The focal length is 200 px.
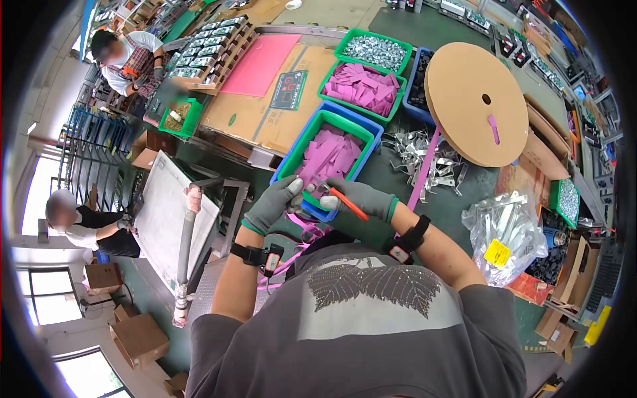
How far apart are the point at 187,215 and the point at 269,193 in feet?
1.326

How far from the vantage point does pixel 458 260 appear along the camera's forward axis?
277 millimetres

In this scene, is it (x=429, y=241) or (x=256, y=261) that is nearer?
(x=429, y=241)

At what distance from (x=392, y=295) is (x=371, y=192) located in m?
0.207

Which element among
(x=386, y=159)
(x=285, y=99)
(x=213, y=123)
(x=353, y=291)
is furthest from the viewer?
(x=213, y=123)

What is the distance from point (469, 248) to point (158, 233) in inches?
52.75

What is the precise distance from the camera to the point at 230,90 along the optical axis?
758 millimetres

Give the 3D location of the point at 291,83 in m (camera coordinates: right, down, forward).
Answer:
(-0.103, -0.442, 0.693)

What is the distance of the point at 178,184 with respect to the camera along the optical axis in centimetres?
79.2

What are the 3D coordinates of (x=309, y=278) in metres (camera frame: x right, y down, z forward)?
(-0.011, 0.101, 0.242)

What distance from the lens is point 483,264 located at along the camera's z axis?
1.377 feet

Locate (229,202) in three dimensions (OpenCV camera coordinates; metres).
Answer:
(-0.604, 0.032, 1.292)

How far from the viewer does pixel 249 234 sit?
0.367 meters

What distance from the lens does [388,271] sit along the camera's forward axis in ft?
0.808

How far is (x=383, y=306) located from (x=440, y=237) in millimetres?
186

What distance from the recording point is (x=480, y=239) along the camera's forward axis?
434 mm

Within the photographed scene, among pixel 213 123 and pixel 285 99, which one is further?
pixel 213 123

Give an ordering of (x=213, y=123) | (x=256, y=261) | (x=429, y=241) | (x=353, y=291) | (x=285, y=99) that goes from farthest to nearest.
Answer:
(x=213, y=123) > (x=285, y=99) > (x=256, y=261) > (x=429, y=241) > (x=353, y=291)

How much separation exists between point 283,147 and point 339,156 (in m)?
0.223

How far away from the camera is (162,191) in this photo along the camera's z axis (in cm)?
80.8

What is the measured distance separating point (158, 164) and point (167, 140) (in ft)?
3.082

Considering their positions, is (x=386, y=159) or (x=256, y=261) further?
(x=386, y=159)

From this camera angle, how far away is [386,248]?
1.238ft
